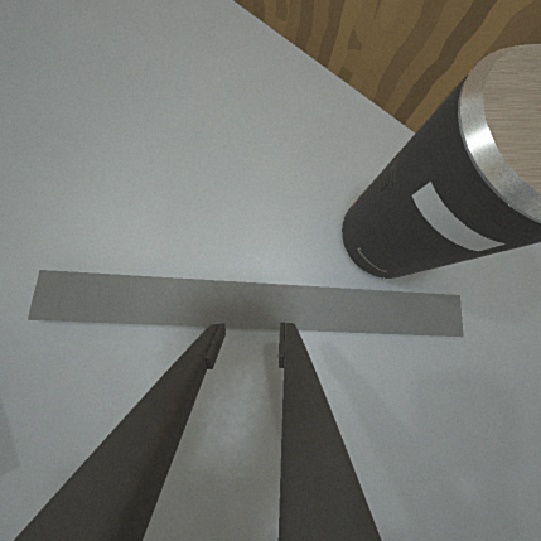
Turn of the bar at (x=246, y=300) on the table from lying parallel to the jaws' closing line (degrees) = 4
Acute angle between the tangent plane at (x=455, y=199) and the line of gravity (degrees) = 0
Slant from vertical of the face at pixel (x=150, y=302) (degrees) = 90
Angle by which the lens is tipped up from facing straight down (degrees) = 9
